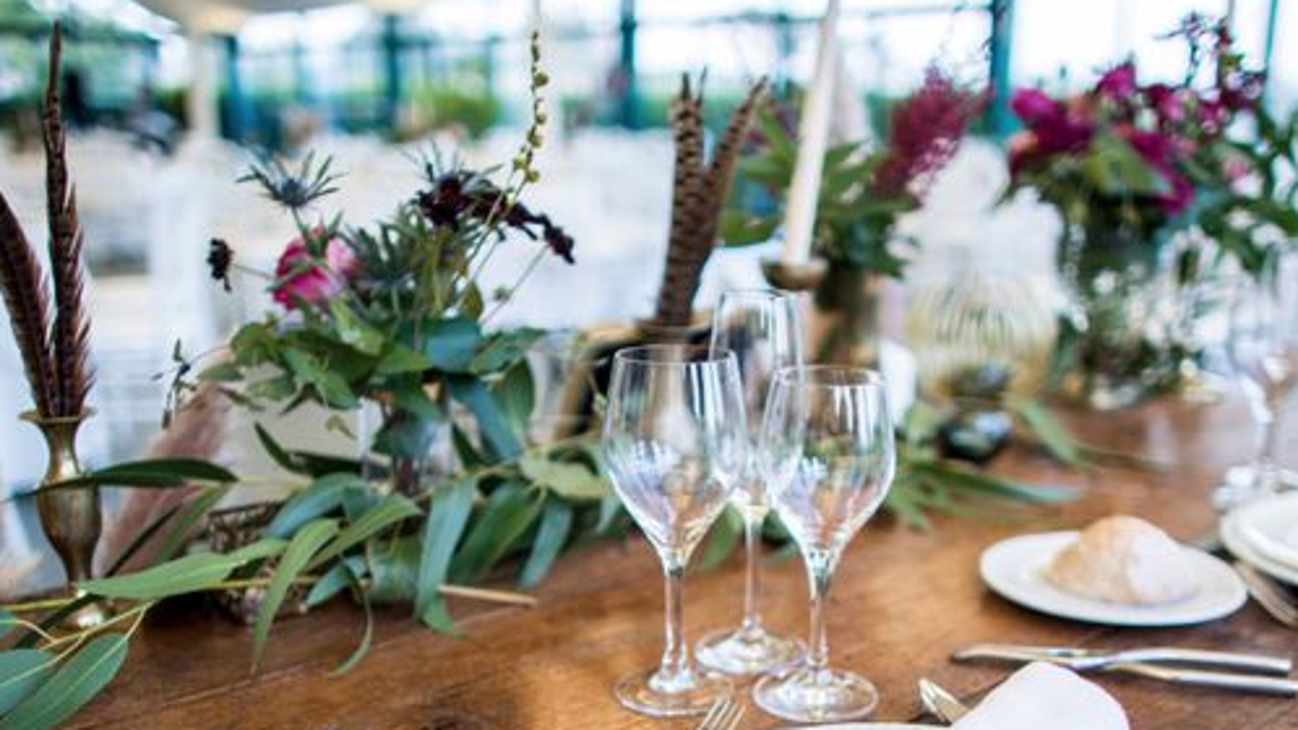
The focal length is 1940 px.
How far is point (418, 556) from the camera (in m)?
1.158
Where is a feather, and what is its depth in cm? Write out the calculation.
Pixel: (63, 256)
Opposite edges: (53, 27), (74, 413)
Size in the image = sqrt((74 - 53)**2 + (413 - 27)**2) = 387 px
Actual size ~ 20.7 cm
Distance = focal length * actual size / size in the image = 1940 * 20.7 / 387 = 103.8 cm
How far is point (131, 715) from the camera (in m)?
0.998
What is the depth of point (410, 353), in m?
1.119
